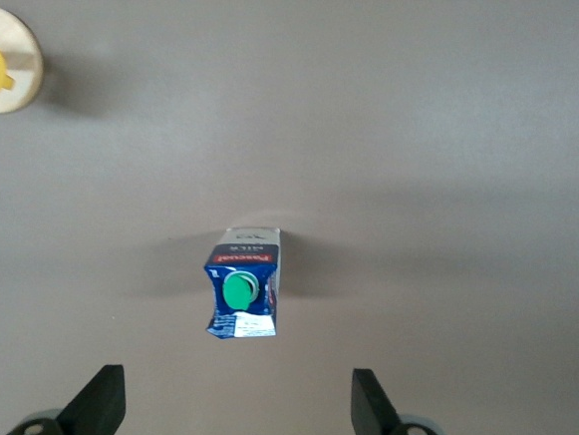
For this image, determine the depth of the green cap at pixel (x=241, y=284). Use cm. Digits only.
35.6
